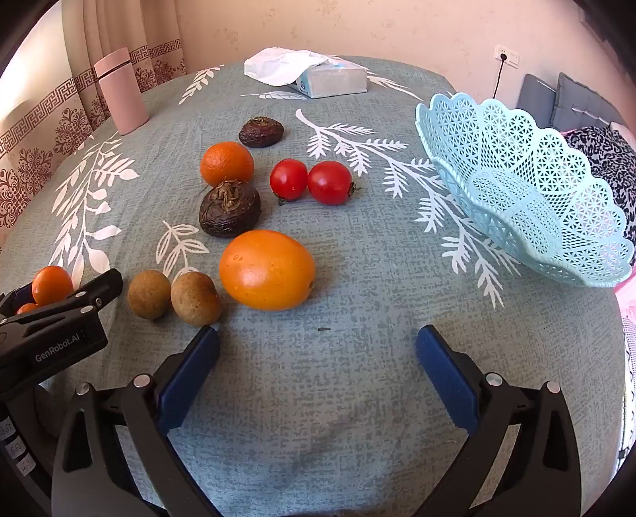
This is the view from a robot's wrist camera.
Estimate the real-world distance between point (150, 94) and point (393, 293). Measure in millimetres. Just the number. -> 624
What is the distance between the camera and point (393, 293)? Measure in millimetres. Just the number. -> 122
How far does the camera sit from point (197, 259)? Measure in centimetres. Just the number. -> 13.7
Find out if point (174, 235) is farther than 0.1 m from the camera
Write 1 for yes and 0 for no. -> 1
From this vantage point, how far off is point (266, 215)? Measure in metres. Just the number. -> 0.155
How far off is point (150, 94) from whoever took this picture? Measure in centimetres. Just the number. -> 36.3
